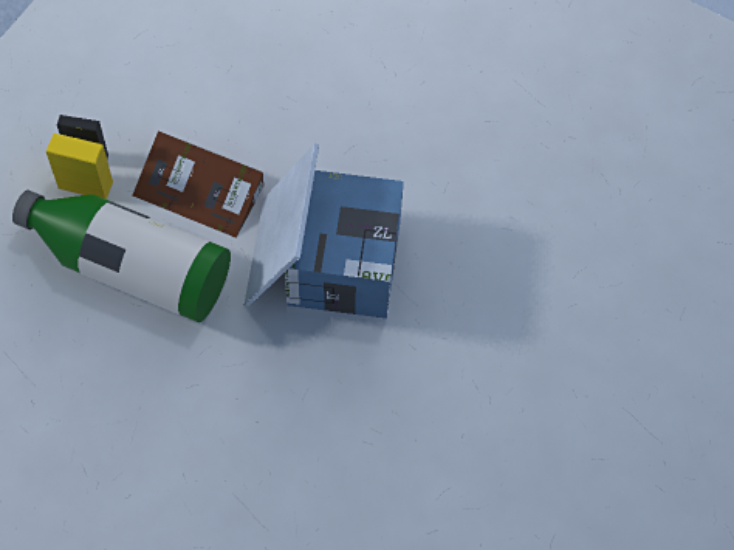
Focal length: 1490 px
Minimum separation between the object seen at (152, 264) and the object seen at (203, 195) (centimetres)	3.6 centimeters
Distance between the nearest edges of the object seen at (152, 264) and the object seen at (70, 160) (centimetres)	1.6 centimeters
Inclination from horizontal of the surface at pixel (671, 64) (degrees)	0°
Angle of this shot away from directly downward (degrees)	26°
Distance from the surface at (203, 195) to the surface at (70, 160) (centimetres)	11.5 centimeters
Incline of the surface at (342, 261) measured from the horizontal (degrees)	0°
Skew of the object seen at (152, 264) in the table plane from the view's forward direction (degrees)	69°
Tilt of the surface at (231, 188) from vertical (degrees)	66°
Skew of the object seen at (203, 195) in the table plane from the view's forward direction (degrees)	69°
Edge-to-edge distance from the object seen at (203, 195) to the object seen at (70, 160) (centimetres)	1.9 centimeters
